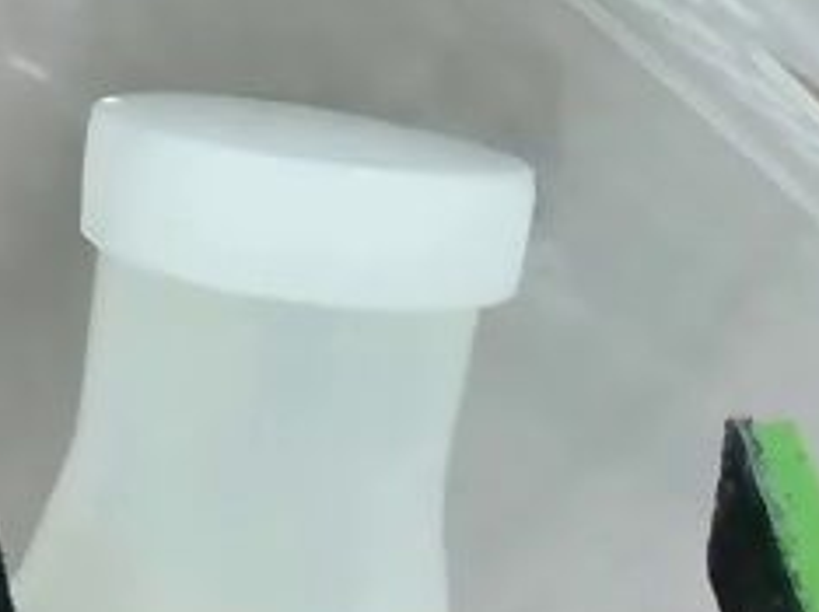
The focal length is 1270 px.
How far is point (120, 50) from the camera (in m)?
0.169
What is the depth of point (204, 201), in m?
0.123
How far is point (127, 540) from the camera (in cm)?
13.3
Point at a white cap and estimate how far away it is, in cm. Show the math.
Position in the image: (236, 194)
Endpoints: (86, 173), (526, 236)
Size in the image = sqrt((526 - 86)^2 + (236 - 173)^2) = 444 px
Actual size: about 4.7 cm
Distance from the camera = focal length * actual size / size in the image = 1270 * 4.7 / 444 = 13.4 cm
